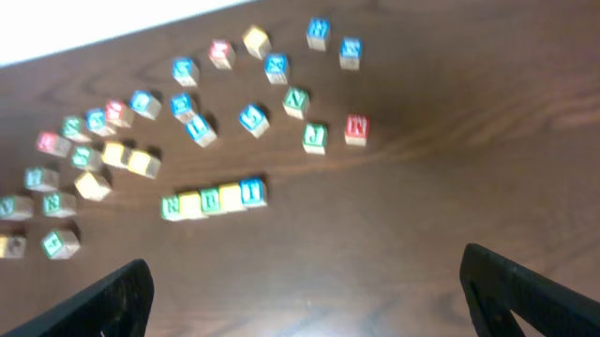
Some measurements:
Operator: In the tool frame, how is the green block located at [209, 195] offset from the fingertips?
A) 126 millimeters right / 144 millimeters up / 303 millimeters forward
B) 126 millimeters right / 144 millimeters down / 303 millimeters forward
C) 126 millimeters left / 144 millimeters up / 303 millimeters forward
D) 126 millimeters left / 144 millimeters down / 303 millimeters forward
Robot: D) 126 millimeters left / 144 millimeters down / 303 millimeters forward
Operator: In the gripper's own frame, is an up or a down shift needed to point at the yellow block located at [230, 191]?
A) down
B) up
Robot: A) down
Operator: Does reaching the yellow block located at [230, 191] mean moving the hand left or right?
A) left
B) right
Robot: A) left
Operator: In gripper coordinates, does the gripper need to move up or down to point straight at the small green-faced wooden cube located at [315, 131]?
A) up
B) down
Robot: B) down
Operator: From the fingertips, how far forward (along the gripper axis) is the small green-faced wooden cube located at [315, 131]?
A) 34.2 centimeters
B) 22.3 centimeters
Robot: A) 34.2 centimeters
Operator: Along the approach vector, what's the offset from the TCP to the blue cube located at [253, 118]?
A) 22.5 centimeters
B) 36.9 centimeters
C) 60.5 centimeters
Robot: B) 36.9 centimeters
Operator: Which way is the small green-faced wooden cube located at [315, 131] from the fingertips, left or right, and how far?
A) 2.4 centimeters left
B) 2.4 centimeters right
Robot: B) 2.4 centimeters right
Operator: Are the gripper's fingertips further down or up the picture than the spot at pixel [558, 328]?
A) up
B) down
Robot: A) up
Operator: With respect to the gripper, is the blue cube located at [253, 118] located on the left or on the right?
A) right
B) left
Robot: B) left
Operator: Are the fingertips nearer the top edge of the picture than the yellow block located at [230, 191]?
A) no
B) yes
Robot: A) no
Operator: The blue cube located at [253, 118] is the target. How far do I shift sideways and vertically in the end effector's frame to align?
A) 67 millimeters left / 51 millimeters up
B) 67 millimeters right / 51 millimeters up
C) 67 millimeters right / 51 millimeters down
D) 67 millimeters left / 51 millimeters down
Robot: D) 67 millimeters left / 51 millimeters down
